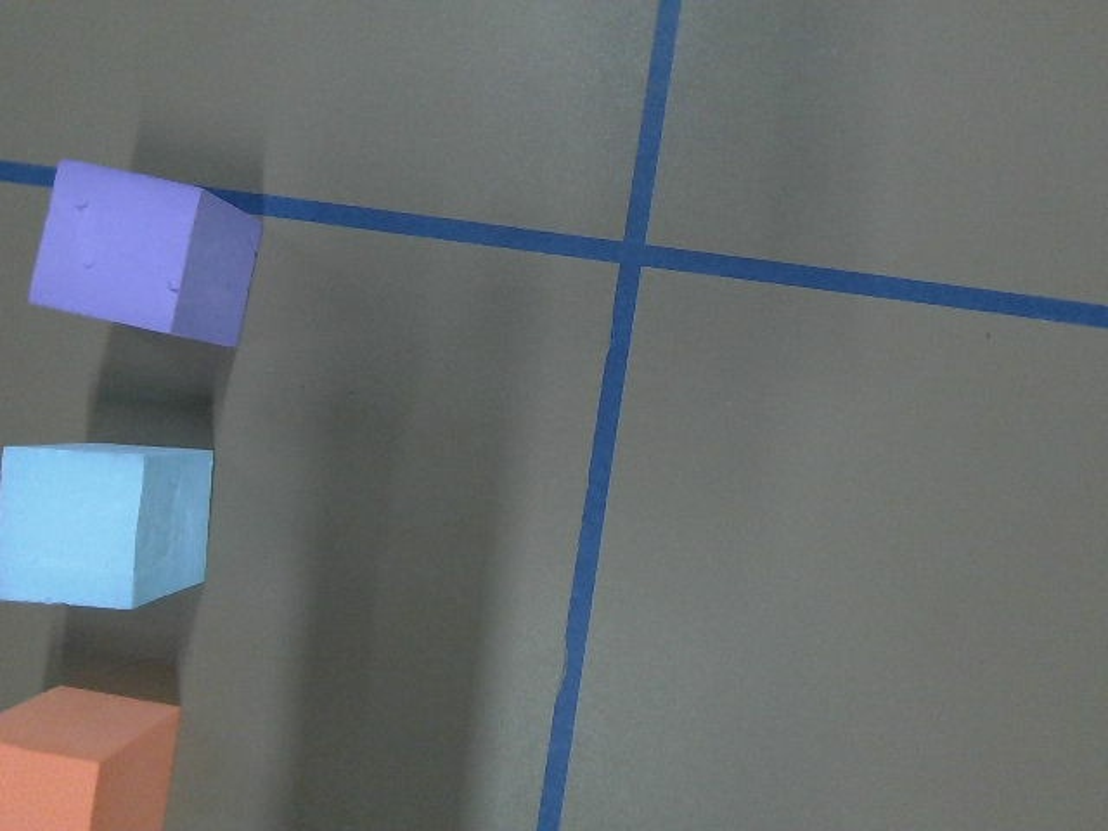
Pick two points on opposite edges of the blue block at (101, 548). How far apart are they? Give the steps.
Real span ≈ 6.4 cm
Opposite edges: (98, 607), (107, 445)
Apparent span = √((107 − 98)² + (607 − 445)²) = 162 px
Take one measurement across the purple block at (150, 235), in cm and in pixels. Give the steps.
Real span ≈ 5.9 cm
Opposite edges: (132, 324), (163, 180)
Apparent span = √((163 − 132)² + (324 − 180)²) = 147 px
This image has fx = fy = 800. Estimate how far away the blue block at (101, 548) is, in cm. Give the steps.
Depth = focal length × real span / apparent span = 800 × 6.4 / 162 = 31.6 cm
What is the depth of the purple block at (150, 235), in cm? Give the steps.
Depth = focal length × real span / apparent span = 800 × 5.9 / 147 = 32.1 cm
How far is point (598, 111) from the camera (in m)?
0.37
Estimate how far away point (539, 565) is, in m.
0.37
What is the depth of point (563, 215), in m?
0.37
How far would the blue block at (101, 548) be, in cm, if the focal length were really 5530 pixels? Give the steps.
Depth = focal length × real span / apparent span = 5530 × 6.4 / 162 = 218.5 cm
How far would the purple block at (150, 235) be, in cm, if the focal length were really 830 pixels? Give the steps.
Depth = focal length × real span / apparent span = 830 × 5.9 / 147 = 33.3 cm
